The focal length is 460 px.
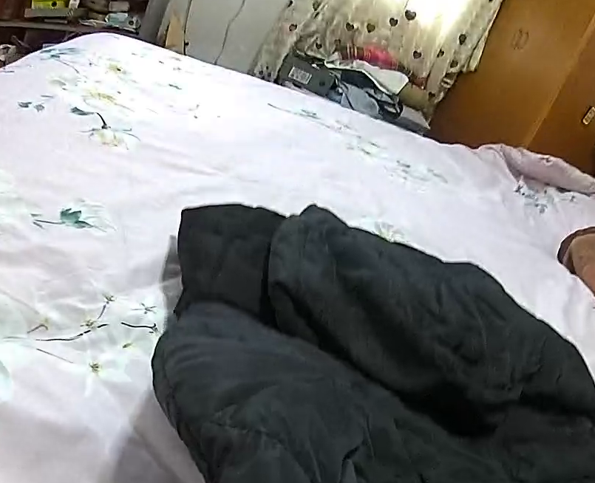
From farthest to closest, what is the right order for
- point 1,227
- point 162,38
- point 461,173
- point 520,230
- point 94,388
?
point 162,38
point 461,173
point 520,230
point 1,227
point 94,388

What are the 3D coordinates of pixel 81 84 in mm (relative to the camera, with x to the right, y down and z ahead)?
(-368, -296, 706)

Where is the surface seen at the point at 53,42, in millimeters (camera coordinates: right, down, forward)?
(-975, -890, 1570)

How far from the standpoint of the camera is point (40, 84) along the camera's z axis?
63.0cm

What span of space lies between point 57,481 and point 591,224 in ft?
5.045

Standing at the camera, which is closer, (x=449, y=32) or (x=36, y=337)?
(x=36, y=337)

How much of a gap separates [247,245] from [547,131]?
1.617m

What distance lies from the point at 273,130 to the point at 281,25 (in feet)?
4.170

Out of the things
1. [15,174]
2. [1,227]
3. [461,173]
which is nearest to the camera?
[1,227]

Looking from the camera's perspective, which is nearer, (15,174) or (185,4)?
(15,174)

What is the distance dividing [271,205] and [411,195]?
41.0 centimetres

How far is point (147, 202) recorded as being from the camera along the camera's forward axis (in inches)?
19.83

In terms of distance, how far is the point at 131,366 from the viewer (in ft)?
1.019

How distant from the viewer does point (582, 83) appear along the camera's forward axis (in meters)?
1.460

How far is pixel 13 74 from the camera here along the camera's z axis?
62.8 cm

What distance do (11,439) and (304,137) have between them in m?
0.831

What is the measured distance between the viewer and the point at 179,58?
123.1 cm

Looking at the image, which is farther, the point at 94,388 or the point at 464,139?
the point at 464,139

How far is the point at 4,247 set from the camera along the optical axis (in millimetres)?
337

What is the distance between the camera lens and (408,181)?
0.999 metres

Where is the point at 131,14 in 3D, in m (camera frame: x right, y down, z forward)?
(-0.644, -0.956, 1.592)

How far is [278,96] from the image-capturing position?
1216 millimetres

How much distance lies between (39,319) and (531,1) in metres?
2.226
